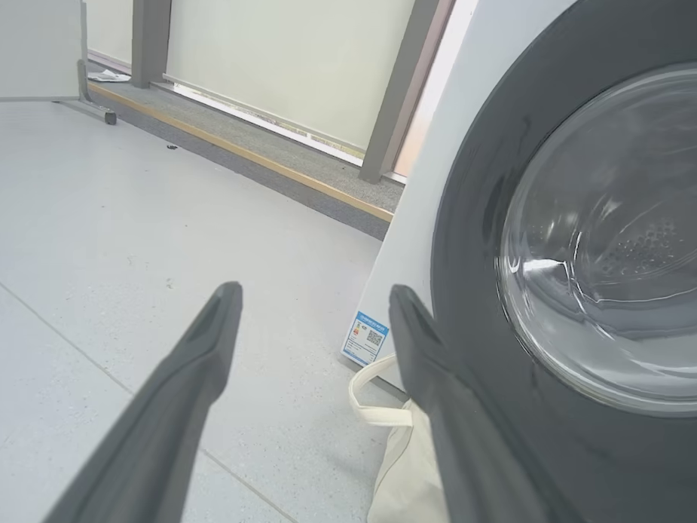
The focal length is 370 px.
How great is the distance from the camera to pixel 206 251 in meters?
1.030

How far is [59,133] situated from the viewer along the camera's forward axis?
1.449 m

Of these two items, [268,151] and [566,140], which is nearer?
[566,140]

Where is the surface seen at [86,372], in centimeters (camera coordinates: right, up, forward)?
(-44.7, -19.1, 60.5)

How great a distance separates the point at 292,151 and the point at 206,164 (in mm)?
382

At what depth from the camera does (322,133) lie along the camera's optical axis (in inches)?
67.33

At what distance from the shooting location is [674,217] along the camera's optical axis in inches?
19.48

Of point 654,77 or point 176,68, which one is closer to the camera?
point 654,77

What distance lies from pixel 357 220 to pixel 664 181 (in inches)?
39.51

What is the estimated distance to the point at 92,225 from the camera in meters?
0.969

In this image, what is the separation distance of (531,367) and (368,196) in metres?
0.949

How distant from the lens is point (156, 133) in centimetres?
168.7

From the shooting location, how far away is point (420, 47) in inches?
49.16

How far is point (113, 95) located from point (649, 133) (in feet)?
6.656

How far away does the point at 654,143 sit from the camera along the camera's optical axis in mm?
469

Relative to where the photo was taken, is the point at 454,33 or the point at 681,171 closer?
the point at 681,171

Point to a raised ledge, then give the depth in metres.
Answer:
[252,153], 1.532 metres

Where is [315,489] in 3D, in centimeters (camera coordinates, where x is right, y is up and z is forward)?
(-5.1, -34.6, 56.7)
